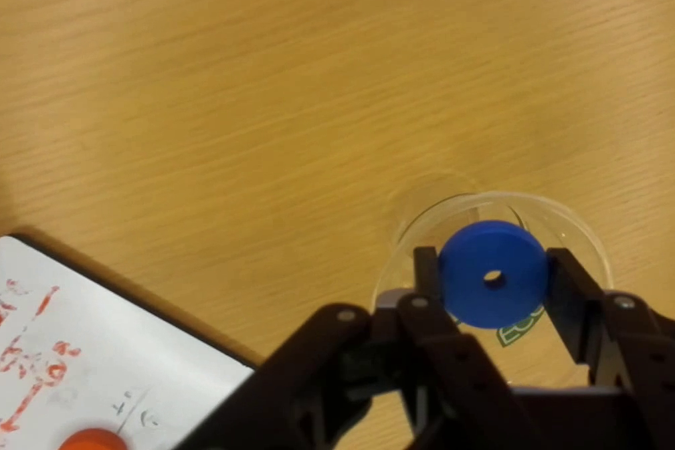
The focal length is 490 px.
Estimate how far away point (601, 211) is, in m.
0.30
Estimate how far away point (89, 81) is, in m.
0.24
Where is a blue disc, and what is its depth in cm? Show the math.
Location: (492, 260)
Edges: (487, 221), (501, 327)
Span in the image = √((501 − 487)² + (327 − 221)²) = 107 px
Real span ≈ 3.7 cm
Distance = focal length × real span ÷ span in the image = 490 × 3.7 ÷ 107 = 16.9 cm
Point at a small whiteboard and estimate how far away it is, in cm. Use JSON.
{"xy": [88, 365], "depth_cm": 27.5}
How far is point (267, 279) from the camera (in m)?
0.28
